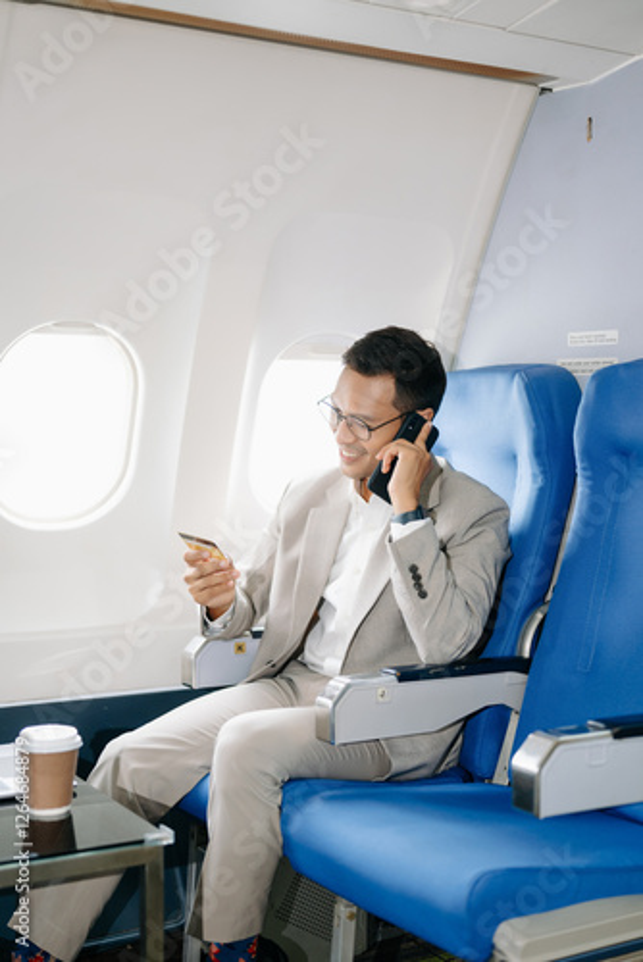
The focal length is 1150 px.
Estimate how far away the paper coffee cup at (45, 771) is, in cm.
210.0
